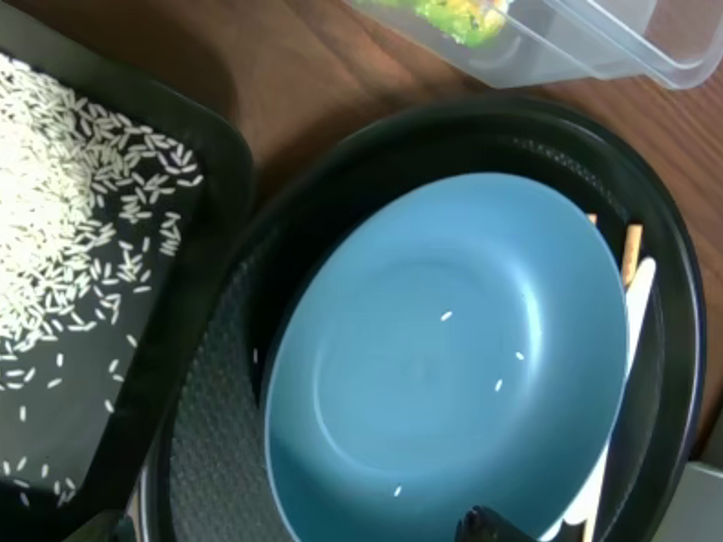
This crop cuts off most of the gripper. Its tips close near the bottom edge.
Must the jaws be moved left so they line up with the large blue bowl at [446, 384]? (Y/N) N
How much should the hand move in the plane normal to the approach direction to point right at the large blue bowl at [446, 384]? Move the gripper 80 millimeters right and 96 millimeters down.
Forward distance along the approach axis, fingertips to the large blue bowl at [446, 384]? Roughly 206 millimeters ahead of the tips.
